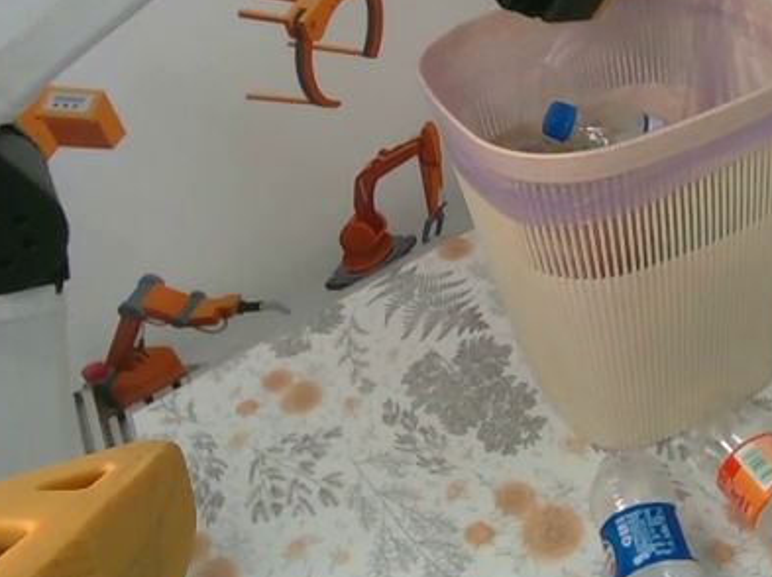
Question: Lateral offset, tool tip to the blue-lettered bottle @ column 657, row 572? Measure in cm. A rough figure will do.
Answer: Right: 11 centimetres

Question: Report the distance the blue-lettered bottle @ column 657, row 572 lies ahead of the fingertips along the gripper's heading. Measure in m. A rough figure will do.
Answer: 0.26 metres

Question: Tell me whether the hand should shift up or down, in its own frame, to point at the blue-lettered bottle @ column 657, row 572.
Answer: Down

